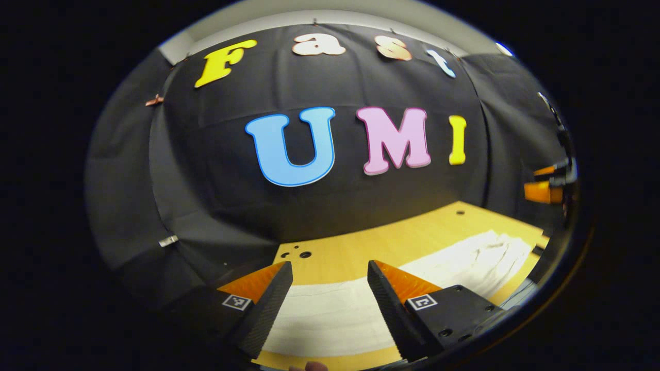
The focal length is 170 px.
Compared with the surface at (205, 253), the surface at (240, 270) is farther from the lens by 4.3 inches.
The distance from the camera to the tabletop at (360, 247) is 25.7 inches.
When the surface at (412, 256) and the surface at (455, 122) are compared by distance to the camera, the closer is the surface at (412, 256).
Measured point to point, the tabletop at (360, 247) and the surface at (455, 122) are 33.8 inches apart.
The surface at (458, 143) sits 25.5 inches from the camera.
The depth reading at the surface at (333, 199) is 26.4 inches.
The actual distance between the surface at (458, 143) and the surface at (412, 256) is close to 27.0 inches.
